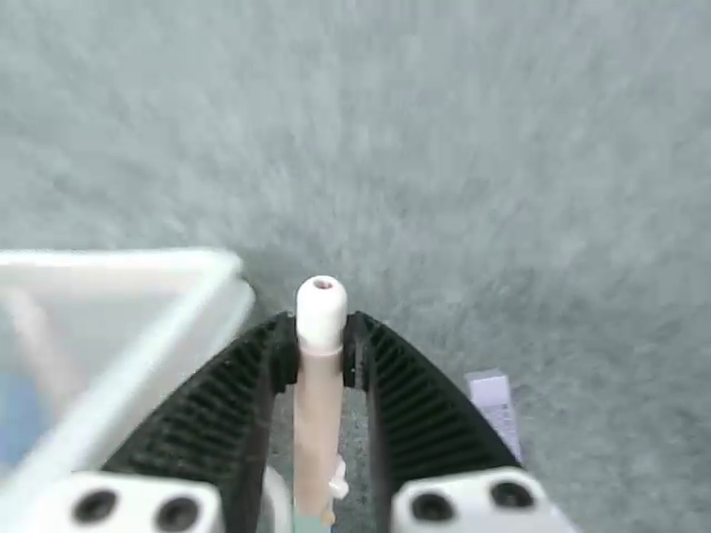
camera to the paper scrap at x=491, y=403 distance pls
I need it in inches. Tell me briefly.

I'd say 7.8 in.

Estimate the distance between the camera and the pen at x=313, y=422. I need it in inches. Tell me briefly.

Around 5.6 in.

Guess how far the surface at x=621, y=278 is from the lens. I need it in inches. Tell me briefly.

It's roughly 8.1 in from the lens.

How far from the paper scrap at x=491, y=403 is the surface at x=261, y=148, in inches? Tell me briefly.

About 5.4 in, straight-line.

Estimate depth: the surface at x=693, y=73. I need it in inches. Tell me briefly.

I'd say 7.7 in.

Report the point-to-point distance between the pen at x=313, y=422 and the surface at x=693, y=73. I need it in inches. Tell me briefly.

Around 7.6 in, point to point.

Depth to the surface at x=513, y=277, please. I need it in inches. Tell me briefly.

The depth is 8.2 in.

